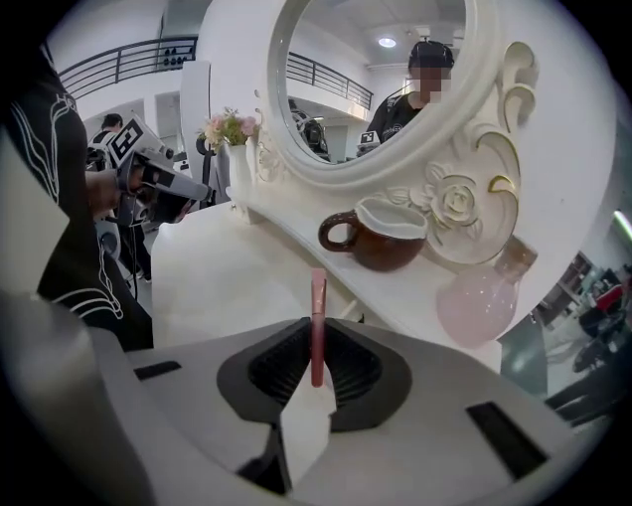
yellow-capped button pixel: yellow-capped button not visible
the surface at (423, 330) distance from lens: 0.121 m
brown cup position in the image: (381, 238)
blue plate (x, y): no blue plate visible
